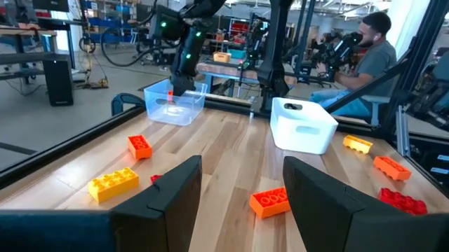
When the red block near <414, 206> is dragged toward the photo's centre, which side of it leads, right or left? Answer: left
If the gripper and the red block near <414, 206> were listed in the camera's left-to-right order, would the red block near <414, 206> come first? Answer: no
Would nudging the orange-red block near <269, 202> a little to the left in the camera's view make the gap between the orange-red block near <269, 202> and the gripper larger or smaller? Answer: smaller
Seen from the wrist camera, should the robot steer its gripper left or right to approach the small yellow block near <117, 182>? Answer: left
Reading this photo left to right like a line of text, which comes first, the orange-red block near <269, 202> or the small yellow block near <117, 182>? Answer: the small yellow block
